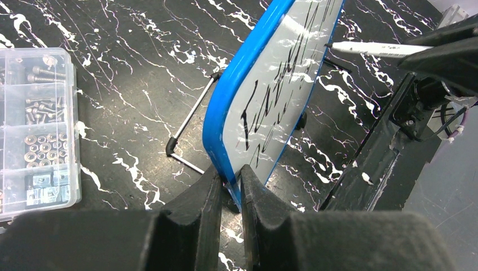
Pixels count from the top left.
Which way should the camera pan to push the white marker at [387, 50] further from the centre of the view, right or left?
left
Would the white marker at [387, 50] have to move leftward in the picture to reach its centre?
yes
